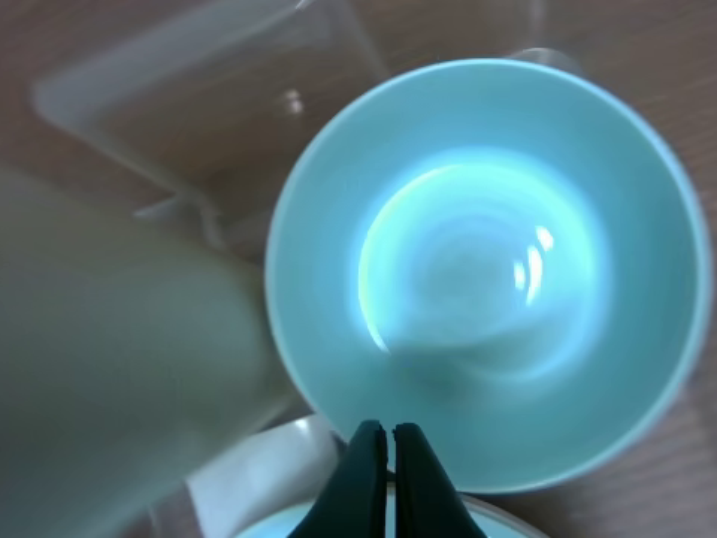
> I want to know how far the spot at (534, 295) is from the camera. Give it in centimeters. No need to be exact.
17 centimeters
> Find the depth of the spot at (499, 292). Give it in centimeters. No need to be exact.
18 centimeters
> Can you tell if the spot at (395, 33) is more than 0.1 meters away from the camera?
yep
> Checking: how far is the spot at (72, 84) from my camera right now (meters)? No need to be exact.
0.27 meters
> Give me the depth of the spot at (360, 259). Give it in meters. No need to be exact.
0.18 meters
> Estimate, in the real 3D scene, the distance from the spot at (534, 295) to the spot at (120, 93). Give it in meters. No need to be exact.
0.23 meters
